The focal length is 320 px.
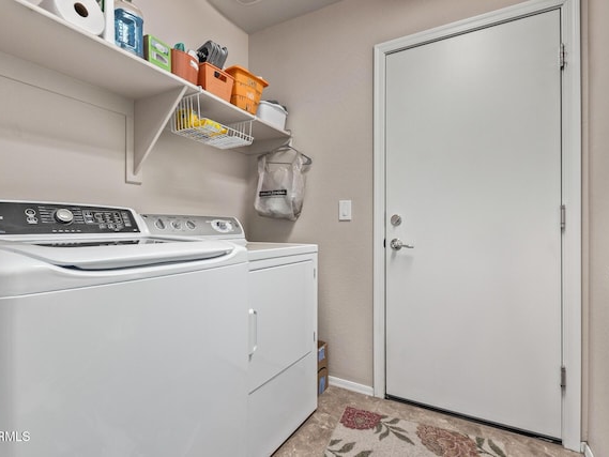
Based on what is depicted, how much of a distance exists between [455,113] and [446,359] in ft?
4.40

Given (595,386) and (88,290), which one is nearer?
(88,290)

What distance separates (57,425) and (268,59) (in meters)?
2.38

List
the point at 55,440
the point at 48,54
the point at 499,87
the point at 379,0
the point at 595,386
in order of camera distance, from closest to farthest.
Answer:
the point at 55,440 < the point at 48,54 < the point at 595,386 < the point at 499,87 < the point at 379,0

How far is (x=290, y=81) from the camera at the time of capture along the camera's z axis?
2239mm

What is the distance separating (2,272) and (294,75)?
6.86 feet

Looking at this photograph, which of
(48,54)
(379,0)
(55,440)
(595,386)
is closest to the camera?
(55,440)

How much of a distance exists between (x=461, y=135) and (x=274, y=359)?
58.7 inches

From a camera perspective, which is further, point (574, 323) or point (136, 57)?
point (574, 323)

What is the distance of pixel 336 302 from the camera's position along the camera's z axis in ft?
6.80

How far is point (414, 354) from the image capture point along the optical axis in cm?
184

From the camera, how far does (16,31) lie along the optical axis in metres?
1.00

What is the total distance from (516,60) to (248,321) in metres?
1.79

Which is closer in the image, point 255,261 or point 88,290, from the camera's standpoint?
point 88,290

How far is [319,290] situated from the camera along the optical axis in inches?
83.7

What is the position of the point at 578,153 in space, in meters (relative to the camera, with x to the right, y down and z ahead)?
(1.25, -0.34, 1.48)

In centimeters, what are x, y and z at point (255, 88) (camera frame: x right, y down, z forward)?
(-30, -83, 187)

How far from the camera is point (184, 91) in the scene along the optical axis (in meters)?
1.41

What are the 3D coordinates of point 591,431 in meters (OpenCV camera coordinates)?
(1.27, 0.90, 1.43)

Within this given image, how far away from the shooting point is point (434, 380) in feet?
5.88

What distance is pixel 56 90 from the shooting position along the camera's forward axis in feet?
4.16

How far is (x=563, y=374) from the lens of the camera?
1520 millimetres

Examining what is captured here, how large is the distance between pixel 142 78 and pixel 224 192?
3.02 feet
